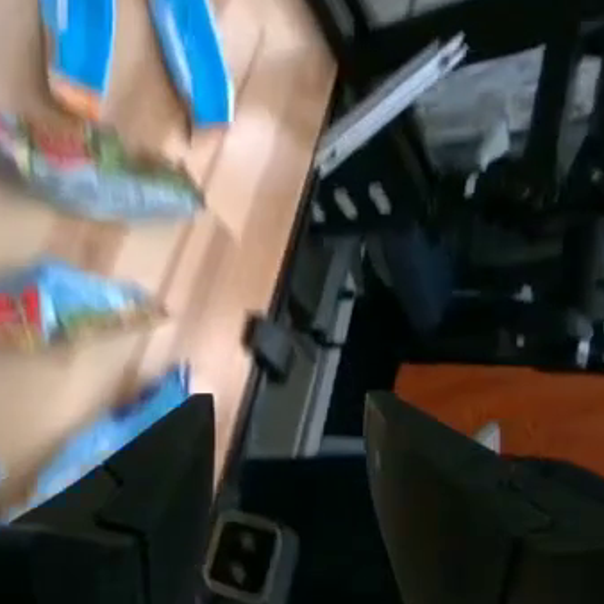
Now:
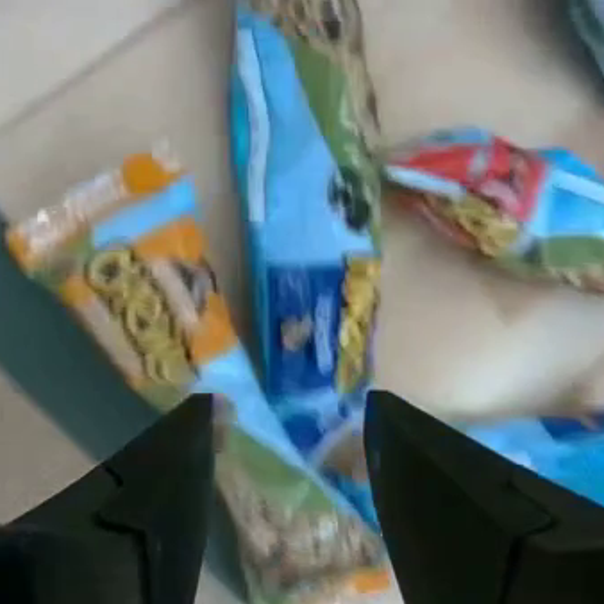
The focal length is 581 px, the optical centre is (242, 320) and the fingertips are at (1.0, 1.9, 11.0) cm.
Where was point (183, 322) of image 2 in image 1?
out of view
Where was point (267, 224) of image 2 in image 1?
out of view
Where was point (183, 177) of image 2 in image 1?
out of view
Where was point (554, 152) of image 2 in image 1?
[45, 265]
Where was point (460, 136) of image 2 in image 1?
out of view
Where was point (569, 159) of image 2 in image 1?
[57, 264]
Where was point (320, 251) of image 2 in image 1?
out of view
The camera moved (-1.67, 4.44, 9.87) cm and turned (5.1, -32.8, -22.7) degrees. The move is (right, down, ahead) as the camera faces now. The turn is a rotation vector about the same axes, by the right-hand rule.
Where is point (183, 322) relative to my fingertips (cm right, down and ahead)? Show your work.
Same point in image 1: out of view, so can't triangulate
Estimated depth ≈ 12.9 cm
Right of the camera = (x - centre x) × depth / focal length = (183 - 242) × 12.9 / 581 = -1.3 cm
Down from the camera = (y - centre y) × depth / focal length = (322 - 320) × 12.9 / 581 = 0.0 cm
From the fingertips = (right, down, depth) - fingertips = (-1.3, 0.0, 12.9) - (1.0, 1.9, 11.0) = (-2.3, -1.9, 1.9) cm
If I closed now, would that point be between the fingertips? no
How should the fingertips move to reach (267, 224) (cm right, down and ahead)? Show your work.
Same point in image 1: out of view, so can't triangulate
Estimated depth ≈ 13.7 cm
Right of the camera = (x - centre x) × depth / focal length = (267 - 242) × 13.7 / 581 = 0.6 cm
Down from the camera = (y - centre y) × depth / focal length = (224 - 320) × 13.7 / 581 = -2.3 cm
From the fingertips = (right, down, depth) - fingertips = (0.6, -2.3, 13.7) - (1.0, 1.9, 11.0) = (-0.4, -4.2, 2.7) cm
If I closed now, would that point be between the fingertips? no
